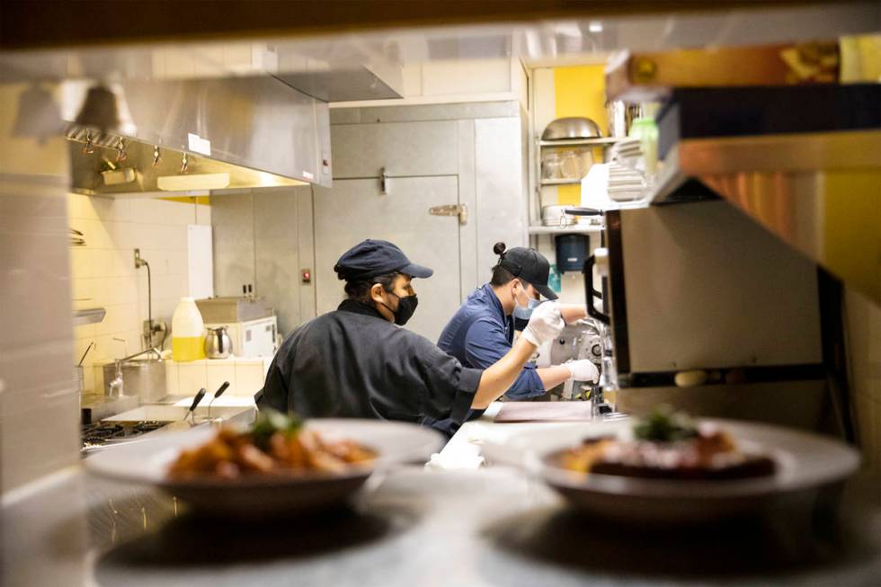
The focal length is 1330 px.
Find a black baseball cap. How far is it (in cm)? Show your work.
Pixel: (377, 262)
Edge pixels: (337, 261), (433, 271)
Size in pixels = √((433 − 337)² + (271 − 261)²) = 97 px
Physical size ≈ 29.0 cm
Depth = focal length × physical size ÷ size in pixels = 1330 × 29.0 ÷ 97 = 397.6 cm
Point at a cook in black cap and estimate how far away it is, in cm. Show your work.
Pixel: (386, 351)
Edge pixels: (275, 356), (558, 334)
Size in pixels = √((558 − 275)² + (356 − 334)²) = 284 px
Physical size ≈ 82.7 cm
Depth = focal length × physical size ÷ size in pixels = 1330 × 82.7 ÷ 284 = 387.3 cm
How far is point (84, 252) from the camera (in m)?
4.880
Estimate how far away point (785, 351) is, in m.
2.803
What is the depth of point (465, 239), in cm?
586.7
